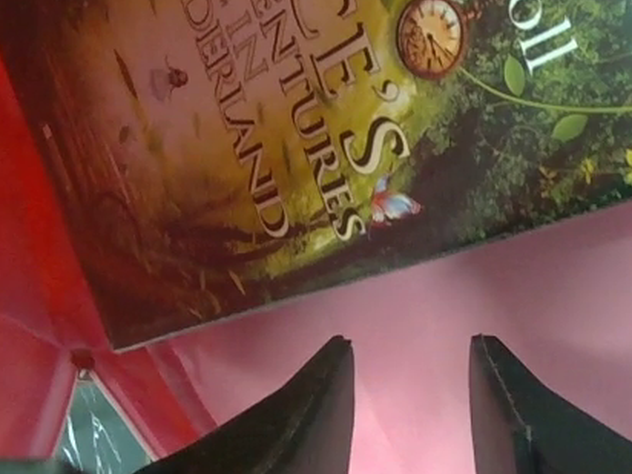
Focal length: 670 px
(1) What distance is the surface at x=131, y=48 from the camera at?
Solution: 185 millimeters
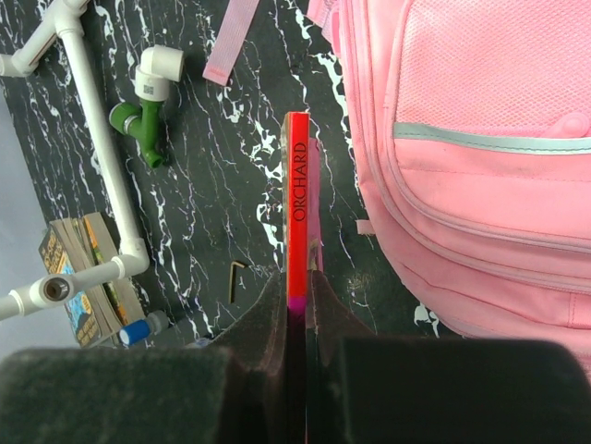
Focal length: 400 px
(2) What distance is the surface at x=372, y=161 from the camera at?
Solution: 276 millimeters
